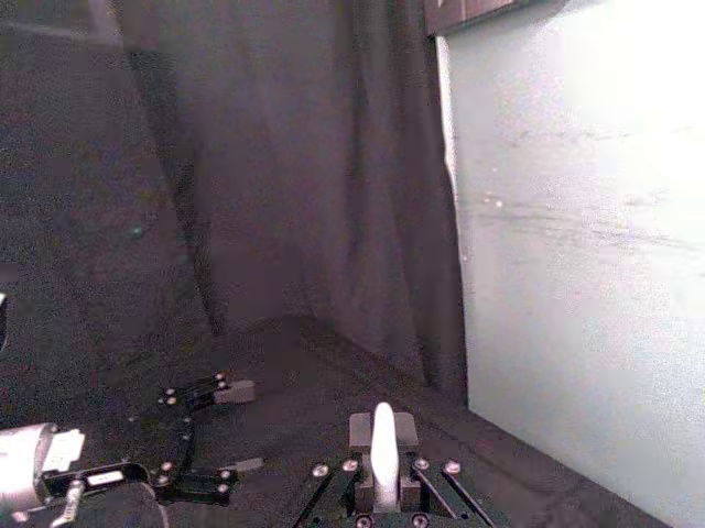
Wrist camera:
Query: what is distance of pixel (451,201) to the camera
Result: 0.817 meters.
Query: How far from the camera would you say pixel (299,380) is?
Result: 0.624 meters.
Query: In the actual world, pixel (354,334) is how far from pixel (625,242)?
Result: 0.516 meters.
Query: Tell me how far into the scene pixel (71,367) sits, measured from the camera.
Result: 0.705 meters.
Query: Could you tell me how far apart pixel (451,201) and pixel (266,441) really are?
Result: 0.535 meters.
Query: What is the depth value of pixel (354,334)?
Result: 0.906 meters.
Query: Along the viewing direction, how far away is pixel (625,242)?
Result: 0.603 meters.
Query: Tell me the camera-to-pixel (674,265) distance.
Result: 0.559 meters.
